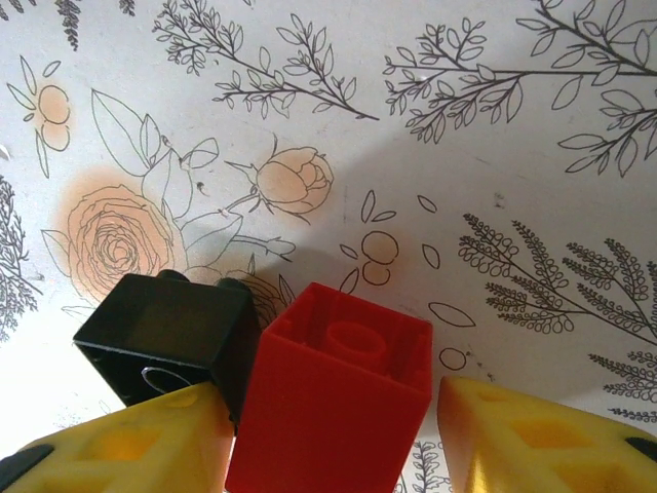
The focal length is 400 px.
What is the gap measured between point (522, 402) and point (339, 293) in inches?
1.66

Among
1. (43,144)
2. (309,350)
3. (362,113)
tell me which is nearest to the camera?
(309,350)

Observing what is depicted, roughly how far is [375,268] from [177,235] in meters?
0.054

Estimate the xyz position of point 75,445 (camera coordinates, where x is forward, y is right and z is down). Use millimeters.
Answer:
(63, -41, 32)

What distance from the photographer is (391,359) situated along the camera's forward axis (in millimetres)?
82

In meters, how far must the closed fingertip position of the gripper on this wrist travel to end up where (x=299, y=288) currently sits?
0.028

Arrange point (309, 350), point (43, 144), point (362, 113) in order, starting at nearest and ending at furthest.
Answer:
point (309, 350) < point (362, 113) < point (43, 144)

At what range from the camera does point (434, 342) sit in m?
0.097

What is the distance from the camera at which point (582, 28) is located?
0.076 metres

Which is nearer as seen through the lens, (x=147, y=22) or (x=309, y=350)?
(x=309, y=350)

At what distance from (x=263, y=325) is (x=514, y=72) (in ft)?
0.274

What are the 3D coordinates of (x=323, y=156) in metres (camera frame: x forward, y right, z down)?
(0.094, -0.002, -0.021)

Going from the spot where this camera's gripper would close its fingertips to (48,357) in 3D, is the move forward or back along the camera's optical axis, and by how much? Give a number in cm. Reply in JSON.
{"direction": "forward", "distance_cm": 3.7}

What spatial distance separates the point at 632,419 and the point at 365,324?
2.54 inches

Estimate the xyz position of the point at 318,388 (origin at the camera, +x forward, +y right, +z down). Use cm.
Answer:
(7.1, -0.2, 2.5)

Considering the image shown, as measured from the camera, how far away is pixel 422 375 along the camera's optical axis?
73 mm

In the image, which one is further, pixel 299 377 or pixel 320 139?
pixel 320 139

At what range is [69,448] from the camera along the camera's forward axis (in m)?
0.063

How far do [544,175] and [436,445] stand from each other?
0.071 m

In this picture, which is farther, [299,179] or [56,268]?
[56,268]

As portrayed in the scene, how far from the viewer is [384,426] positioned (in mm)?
70

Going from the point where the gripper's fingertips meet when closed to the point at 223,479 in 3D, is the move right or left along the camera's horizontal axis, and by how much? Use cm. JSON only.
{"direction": "left", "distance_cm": 2.4}

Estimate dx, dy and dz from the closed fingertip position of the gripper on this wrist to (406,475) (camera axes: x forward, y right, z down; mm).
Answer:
(13, 19, 26)

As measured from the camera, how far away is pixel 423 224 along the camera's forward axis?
0.092 m

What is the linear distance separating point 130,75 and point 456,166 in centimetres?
8.5

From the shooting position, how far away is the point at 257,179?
0.099 m

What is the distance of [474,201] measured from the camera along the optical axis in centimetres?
8.8
